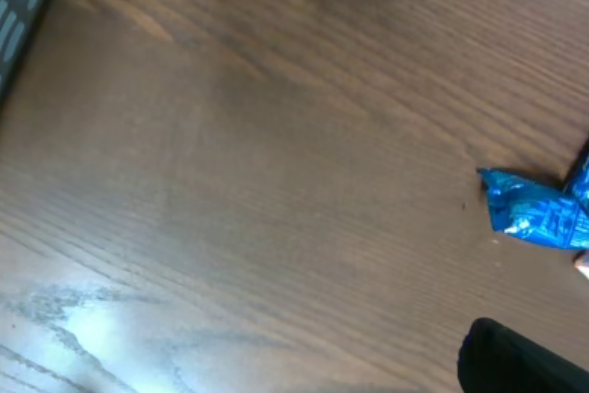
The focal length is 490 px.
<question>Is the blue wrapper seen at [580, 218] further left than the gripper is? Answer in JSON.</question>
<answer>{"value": false}</answer>
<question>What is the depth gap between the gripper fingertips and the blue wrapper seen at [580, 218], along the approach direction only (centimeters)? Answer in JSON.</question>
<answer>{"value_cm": 23.0}</answer>
